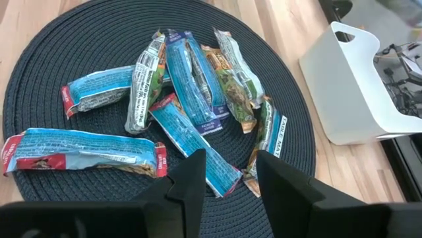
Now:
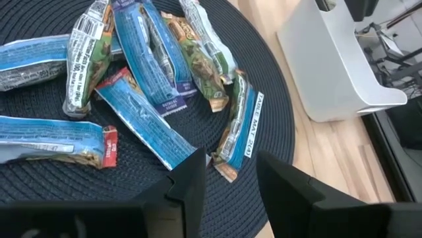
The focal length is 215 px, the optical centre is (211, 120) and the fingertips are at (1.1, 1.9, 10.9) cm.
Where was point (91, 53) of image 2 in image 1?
[150, 82]
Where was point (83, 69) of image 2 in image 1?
[145, 95]
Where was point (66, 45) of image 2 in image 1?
[131, 76]
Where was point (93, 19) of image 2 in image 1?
[152, 54]
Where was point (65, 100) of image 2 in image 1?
[129, 120]
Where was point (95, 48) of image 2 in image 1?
[153, 78]
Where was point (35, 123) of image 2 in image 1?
[107, 138]
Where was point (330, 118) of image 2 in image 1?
[350, 142]
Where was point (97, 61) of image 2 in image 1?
[154, 89]
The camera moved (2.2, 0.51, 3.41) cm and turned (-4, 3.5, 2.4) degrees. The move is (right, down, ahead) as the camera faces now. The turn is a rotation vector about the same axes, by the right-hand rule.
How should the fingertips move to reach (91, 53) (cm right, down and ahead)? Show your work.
Match in image 1: (150, 82)
Lens distortion: small
With the camera's turn undone = (150, 82) rotated by (4, -3.5, -2.4) degrees = (133, 68)
Disparity in x = 133 − 91 = 42 px
Pixels from centre = 133 − 211 = -78 px
Depth = (focal length × move right − pixels from centre × move ahead) ÷ disparity = (215 × 2.2 − (-78) × 3.41) ÷ 42 = (473 − (-265.98)) ÷ 42 = 738.98 ÷ 42 = 17.6 cm
Right of the camera = (x − centre x) × depth ÷ focal length = (91 − 211) × 17.6 ÷ 215 = -9.8 cm
Down from the camera = (y − centre y) × depth ÷ focal length = (53 − 120) × 17.6 ÷ 215 = -5.5 cm
Offset = (right, down, depth) − fingertips = (-9.8, -5.5, 17.6) − (1.1, 1.9, 10.9) = (-10.9, -7.4, 6.7) cm
If I closed now, would that point be between the fingertips? no
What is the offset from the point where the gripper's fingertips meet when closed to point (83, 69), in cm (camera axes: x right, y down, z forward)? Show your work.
Match in image 1: (145, 95)
Lens distortion: small
With the camera's turn undone = (145, 95) rotated by (4, -3.5, -2.4) degrees = (128, 82)
Disparity in x = 128 − 83 = 45 px
Pixels from centre = 128 − 211 = -83 px
Depth = (focal length × move right − pixels from centre × move ahead) ÷ disparity = (215 × 2.2 − (-83) × 3.41) ÷ 45 = (473 − (-283.03)) ÷ 45 = 756.03 ÷ 45 = 16.8 cm
Right of the camera ≈ -10.1 cm
Down from the camera ≈ -4.1 cm
Offset = (right, down, depth) − fingertips = (-10.1, -4.1, 16.8) − (1.1, 1.9, 10.9) = (-11.2, -6.0, 5.9) cm
If I closed now, would that point be between the fingertips? no
